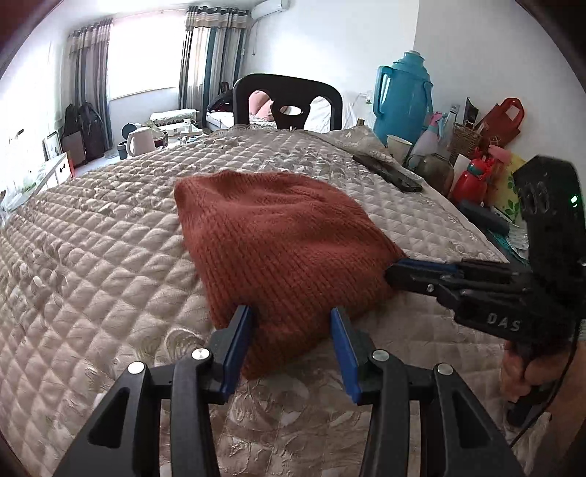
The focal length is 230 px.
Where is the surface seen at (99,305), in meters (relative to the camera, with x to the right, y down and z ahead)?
(-0.159, 0.044, 0.134)

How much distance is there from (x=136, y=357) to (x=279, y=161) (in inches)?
14.44

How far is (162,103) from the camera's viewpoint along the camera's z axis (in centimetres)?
276.4

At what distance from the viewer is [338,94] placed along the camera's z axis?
0.635 m

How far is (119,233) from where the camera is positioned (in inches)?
7.82

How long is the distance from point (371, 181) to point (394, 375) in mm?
378

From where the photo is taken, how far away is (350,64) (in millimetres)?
1701

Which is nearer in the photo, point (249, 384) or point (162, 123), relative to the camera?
point (249, 384)

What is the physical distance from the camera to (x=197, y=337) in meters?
0.137

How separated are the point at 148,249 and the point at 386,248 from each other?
0.218 meters

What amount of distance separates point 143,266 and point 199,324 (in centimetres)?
8.4

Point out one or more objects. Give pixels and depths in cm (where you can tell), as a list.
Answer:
- rust-red knitted garment [282,242]: 15.1 cm
- quilted beige cover [92,257]
- dark phone [390,173]: 41.3 cm

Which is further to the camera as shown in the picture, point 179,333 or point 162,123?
point 162,123

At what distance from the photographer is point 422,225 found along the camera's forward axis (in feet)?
0.964

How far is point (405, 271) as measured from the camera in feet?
0.477

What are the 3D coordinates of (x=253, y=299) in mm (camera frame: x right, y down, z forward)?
(-20, 26, 124)

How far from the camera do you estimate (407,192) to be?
37.8 centimetres

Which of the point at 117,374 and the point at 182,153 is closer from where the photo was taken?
the point at 117,374
